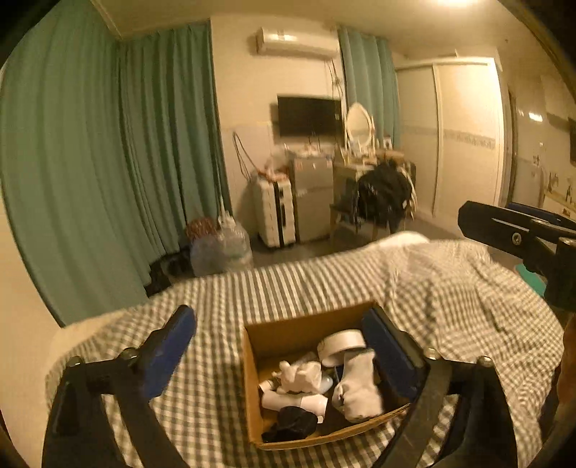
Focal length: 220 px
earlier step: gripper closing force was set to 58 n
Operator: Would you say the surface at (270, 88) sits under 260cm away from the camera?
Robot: Yes.
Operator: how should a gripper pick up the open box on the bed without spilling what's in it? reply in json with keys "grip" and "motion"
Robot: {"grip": "hold two opposite side walls firmly without crushing them", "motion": "lift slowly and keep it level"}
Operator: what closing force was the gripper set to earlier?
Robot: 58 n
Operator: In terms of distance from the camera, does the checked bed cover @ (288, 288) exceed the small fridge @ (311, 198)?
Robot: No.
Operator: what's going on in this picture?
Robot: black gripper jaws are held over a bed with a patterned cover and an open cardboard box of mixed items, in a room with green curtains, a suitcase and a wall-mounted screen.
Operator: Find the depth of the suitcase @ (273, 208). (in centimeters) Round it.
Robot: Roughly 187cm.
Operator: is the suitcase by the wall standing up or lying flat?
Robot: standing upright
